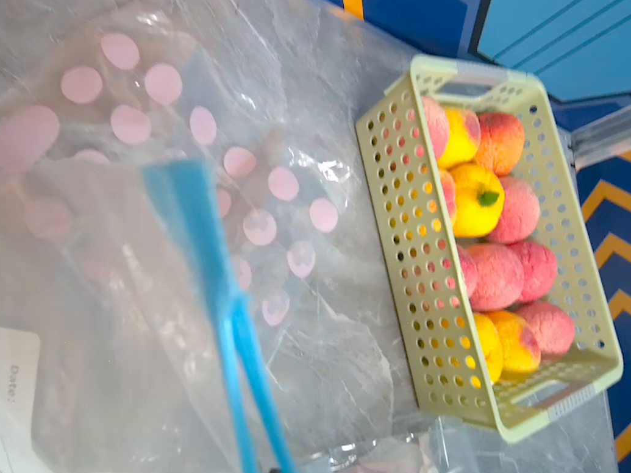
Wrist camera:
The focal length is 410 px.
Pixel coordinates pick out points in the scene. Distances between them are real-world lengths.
> For the log: distance between the spot at pixel (466, 380) and the spot at pixel (513, 216)? Roughly is fine.
roughly 186 millimeters
> What's the z-distance of the spot at pixel (466, 380) from the camera? Roughly is fine.
roughly 342 millimeters
> which is nearer, the spot at pixel (355, 179) or the spot at pixel (440, 22)
the spot at pixel (355, 179)
> Are the camera and the spot at pixel (616, 103) less than 400 millimeters apart?
no
> How far from the camera would you say the spot at pixel (513, 216) is? Roughly is fine.
roughly 451 millimeters
> Does the spot at pixel (540, 376) appear closer to the camera than the spot at pixel (153, 113) in this picture?
no
> Roughly how far is the spot at pixel (153, 113) from the spot at pixel (540, 376) in the actual scene? Roughly is fine.
roughly 426 millimeters
